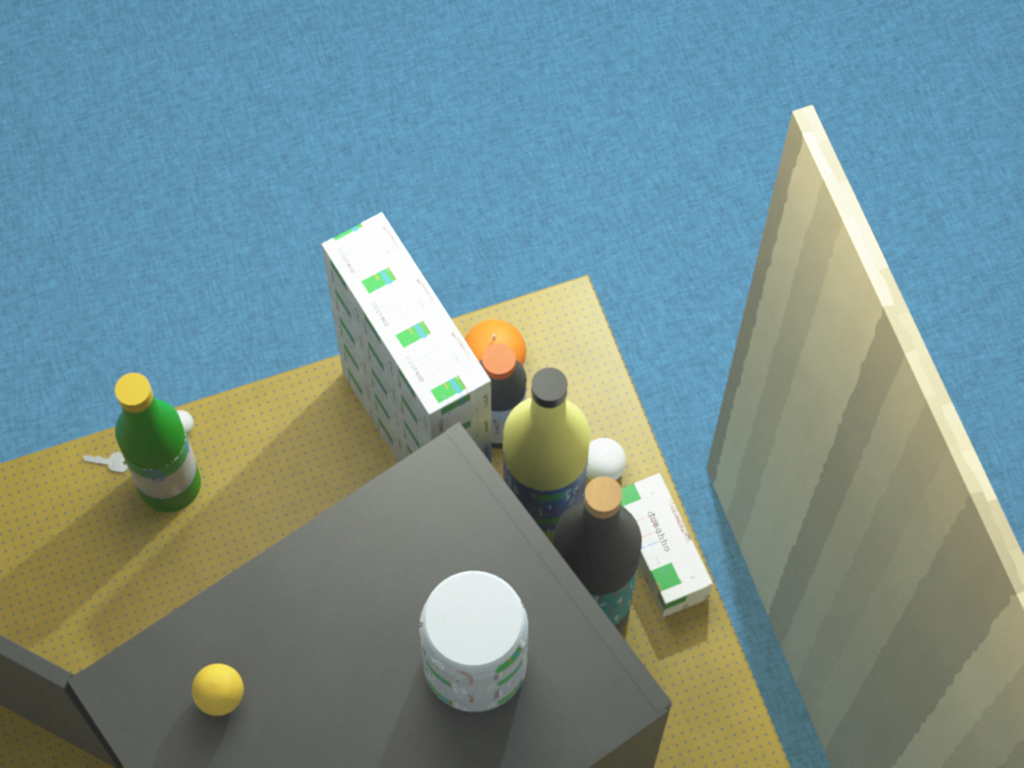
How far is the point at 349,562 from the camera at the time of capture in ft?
5.843

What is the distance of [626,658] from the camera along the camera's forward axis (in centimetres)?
175.1

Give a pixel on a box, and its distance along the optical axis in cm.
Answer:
(402, 343), 185.8 cm

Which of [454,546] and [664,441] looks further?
[664,441]

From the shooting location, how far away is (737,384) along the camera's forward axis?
2.595 meters

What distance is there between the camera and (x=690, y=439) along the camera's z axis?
2924 millimetres

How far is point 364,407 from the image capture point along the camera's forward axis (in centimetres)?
213.7

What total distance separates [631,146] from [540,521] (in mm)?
1175

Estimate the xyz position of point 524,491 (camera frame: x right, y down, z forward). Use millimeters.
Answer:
(11, 95, 1963)

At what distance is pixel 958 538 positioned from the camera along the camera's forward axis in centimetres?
197.6

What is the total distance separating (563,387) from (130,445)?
16.02 inches

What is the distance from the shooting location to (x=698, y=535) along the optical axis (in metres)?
2.871

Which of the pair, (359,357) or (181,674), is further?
(359,357)

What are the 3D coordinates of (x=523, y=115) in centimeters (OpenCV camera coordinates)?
(1.6, -37.8, 311.3)

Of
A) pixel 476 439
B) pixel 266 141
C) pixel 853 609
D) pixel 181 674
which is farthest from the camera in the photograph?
pixel 266 141

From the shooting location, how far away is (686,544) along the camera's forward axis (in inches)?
80.27

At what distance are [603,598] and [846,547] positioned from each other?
0.516m

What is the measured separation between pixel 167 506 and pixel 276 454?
0.116 m
